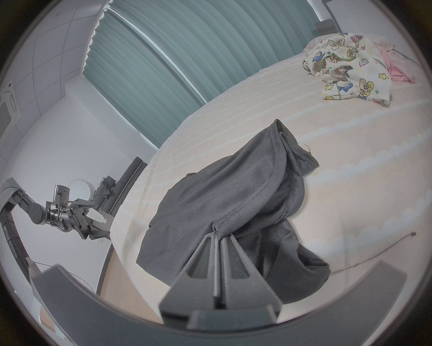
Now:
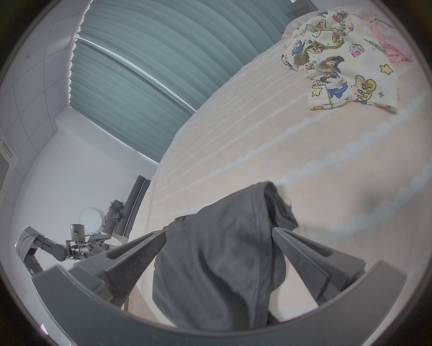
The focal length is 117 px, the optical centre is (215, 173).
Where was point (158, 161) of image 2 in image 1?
[160, 145]
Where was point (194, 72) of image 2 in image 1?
[213, 66]
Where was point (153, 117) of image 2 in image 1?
[163, 101]
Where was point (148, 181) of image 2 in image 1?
[145, 164]
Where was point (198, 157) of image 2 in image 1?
[213, 132]
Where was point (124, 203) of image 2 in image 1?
[116, 181]
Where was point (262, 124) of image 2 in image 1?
[281, 106]
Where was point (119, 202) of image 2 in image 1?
[112, 179]
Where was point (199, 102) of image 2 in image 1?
[211, 95]
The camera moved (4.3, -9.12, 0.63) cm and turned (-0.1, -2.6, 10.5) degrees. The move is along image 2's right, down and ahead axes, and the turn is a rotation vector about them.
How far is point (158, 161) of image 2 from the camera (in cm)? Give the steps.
Same point in image 1: (160, 145)
Lens distortion: too large to triangulate
Depth by eye ≈ 243.8 cm
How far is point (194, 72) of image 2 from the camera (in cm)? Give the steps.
Same point in image 1: (213, 66)
Lens distortion: too large to triangulate
Depth by eye ≈ 108.3 cm
